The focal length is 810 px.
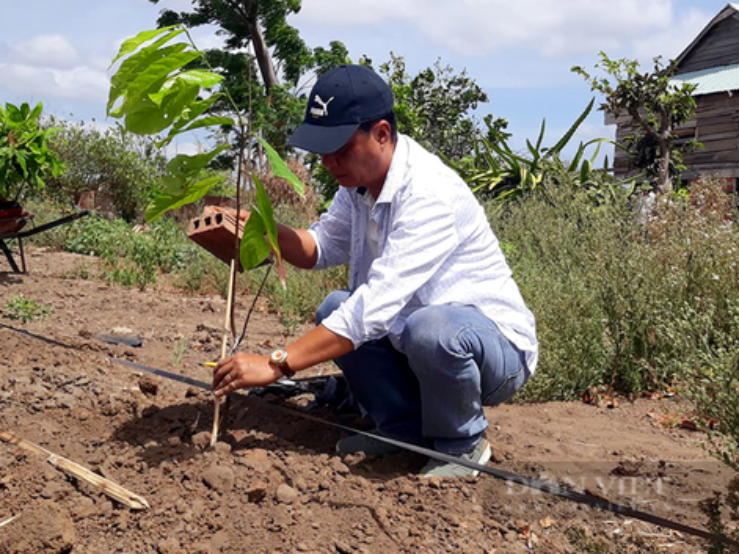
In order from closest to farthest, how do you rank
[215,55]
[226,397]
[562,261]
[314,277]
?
[226,397] → [562,261] → [314,277] → [215,55]

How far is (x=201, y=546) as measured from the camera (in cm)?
222

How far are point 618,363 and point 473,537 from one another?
2.24 metres

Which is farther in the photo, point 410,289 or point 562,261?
point 562,261

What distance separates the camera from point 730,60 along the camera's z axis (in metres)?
19.7

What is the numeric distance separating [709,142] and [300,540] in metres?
17.8

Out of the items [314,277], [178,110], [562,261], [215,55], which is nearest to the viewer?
[178,110]

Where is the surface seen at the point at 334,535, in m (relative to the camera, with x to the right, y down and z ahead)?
(-0.10, 0.73, 2.30)

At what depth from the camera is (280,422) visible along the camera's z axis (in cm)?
315

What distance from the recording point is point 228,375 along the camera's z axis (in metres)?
2.45

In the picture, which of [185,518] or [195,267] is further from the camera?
[195,267]

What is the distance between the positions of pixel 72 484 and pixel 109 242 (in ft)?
22.2

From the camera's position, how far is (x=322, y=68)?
53.7 ft

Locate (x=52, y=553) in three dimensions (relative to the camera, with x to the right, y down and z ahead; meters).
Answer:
(-0.87, 0.76, 2.22)

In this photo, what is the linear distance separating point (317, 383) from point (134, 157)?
35.9 feet

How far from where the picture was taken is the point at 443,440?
2766 millimetres

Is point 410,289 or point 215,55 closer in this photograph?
point 410,289

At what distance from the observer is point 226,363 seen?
2.45 metres

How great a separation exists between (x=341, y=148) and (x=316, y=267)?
0.85 metres

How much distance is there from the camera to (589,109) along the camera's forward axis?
33.8 ft

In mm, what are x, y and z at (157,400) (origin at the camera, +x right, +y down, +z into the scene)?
(-876, 512, 3331)

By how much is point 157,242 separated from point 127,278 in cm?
101

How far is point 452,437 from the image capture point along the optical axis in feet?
9.00
